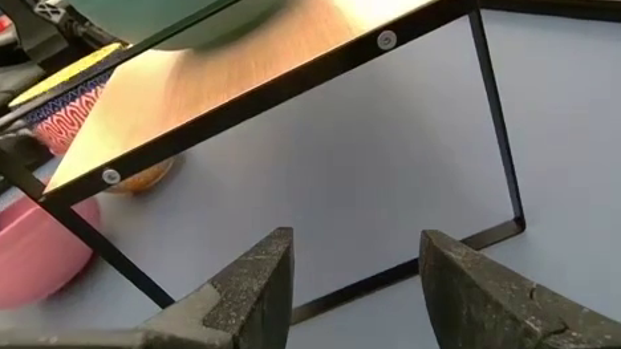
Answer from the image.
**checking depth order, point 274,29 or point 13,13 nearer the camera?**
point 274,29

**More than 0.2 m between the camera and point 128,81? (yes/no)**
Yes.

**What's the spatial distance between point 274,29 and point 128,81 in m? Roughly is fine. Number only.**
0.11

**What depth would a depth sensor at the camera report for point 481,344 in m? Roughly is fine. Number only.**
0.07

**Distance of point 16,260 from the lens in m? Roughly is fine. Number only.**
0.34

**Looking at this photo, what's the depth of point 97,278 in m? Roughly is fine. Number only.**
0.42

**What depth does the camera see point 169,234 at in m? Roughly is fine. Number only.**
0.40

